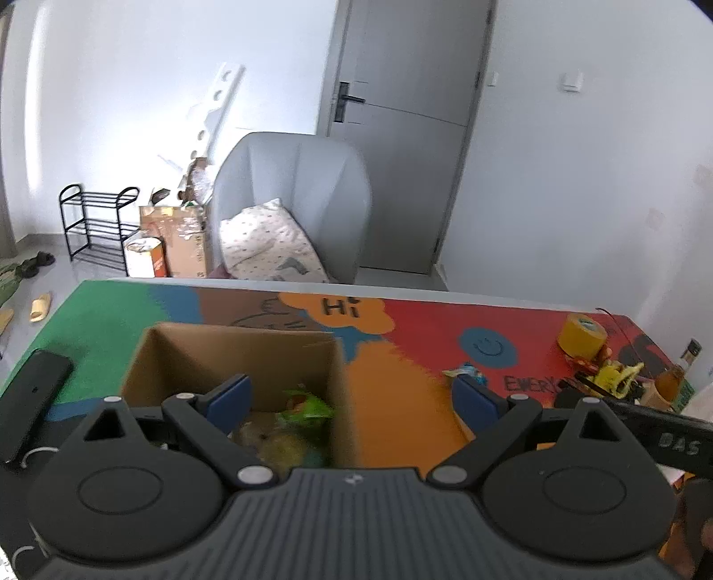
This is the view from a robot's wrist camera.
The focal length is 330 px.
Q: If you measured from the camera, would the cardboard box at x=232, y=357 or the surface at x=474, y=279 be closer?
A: The cardboard box at x=232, y=357
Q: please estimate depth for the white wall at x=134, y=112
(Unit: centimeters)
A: 141.2 cm
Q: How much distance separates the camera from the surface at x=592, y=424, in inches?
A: 3.0 in
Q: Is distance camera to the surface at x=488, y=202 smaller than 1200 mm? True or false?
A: False
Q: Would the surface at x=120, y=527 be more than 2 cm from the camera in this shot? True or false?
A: True
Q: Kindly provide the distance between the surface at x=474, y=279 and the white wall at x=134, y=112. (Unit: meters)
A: 2.194 m
